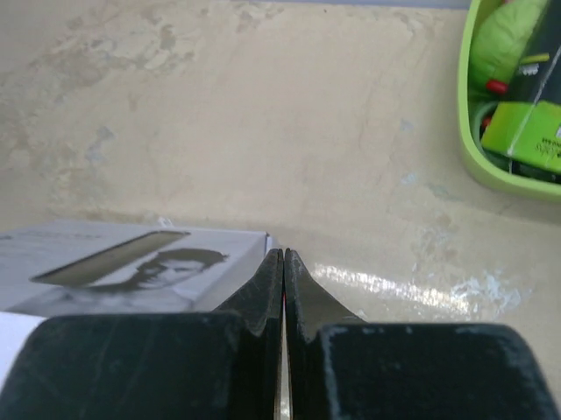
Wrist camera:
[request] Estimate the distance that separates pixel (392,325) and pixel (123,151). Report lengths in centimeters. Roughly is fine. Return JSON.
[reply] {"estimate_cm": 52}
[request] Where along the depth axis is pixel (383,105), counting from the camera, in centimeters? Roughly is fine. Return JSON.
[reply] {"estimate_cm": 43}
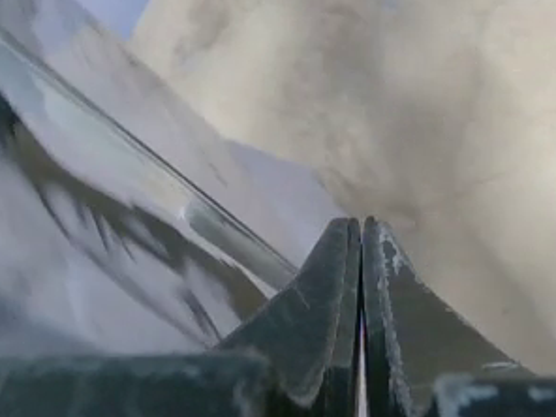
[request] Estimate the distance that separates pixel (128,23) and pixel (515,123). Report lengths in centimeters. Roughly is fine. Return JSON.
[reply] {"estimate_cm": 56}
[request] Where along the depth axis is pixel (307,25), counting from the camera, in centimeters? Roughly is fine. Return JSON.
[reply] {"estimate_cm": 48}
